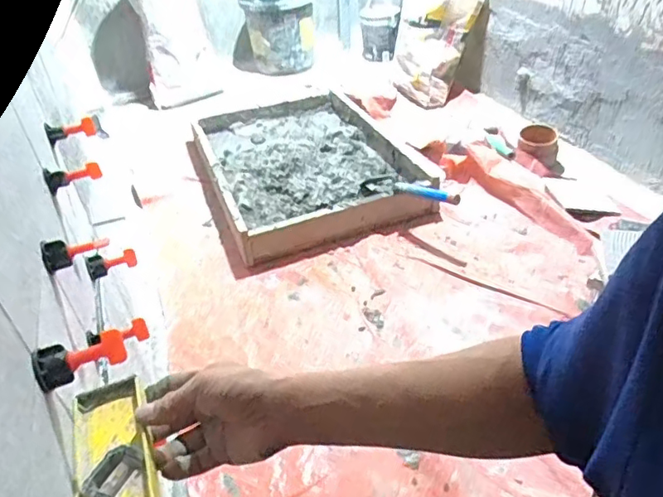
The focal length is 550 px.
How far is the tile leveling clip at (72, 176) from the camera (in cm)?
64.6
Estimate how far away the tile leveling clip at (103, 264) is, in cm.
73.0
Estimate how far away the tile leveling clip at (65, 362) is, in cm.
40.7
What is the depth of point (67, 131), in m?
0.73
